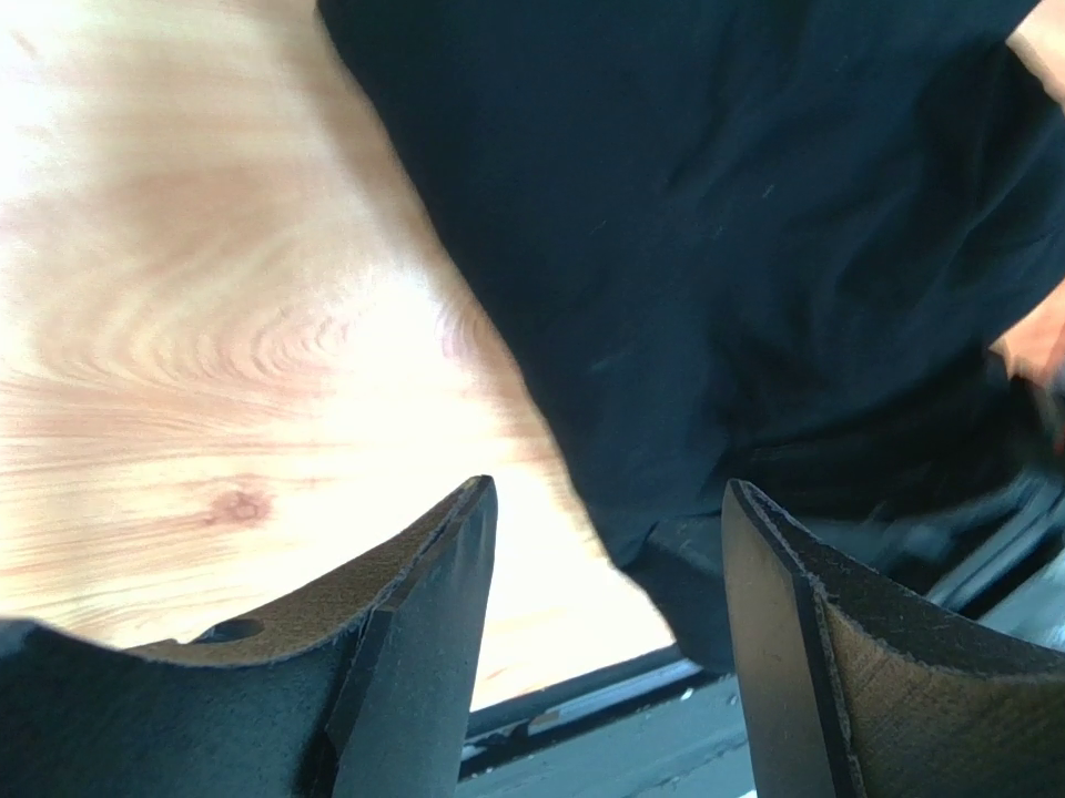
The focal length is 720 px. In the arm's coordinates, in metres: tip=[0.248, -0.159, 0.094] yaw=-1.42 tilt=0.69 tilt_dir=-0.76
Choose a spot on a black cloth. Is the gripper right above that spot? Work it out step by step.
Black cloth: pixel (752, 186)
Where the gripper would land: (447, 350)
Error right in the image ≈ 0.111 m
Error up in the image ≈ 0.039 m
Image right, in the arm's axes = (cos(yaw), sin(yaw)) = (cos(-1.42), sin(-1.42)) = (0.150, -0.989)
Image up, in the arm's axes = (-sin(yaw), cos(yaw)) = (0.989, 0.150)
Move = error right × image right + error up × image up = 0.111 × (0.150, -0.989) + 0.039 × (0.989, 0.150) = (0.055, -0.104) m
New position = tip + move = (0.248, -0.159) + (0.055, -0.104) = (0.303, -0.263) m
Length of the move = √(0.055² + (-0.104)²) = 0.118 m
Lined up (within 0.02 m)? 0.118 ≥ 0.02, so no
